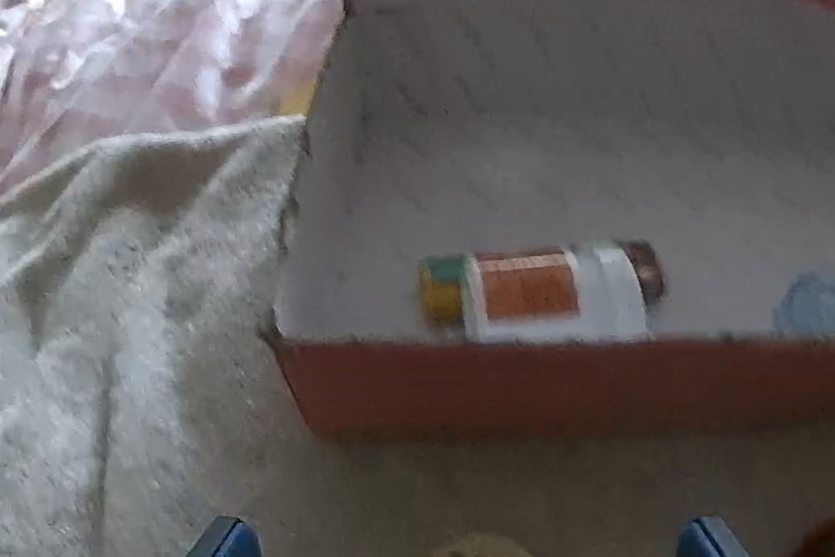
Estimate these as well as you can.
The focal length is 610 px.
Vertical direction in the photo, the cardboard box located at (x=517, y=86) to the orange label located at (x=517, y=284): down.
the depth move for the cardboard box located at (x=517, y=86) to reach the orange label located at (x=517, y=284), relative to the camera, is closer
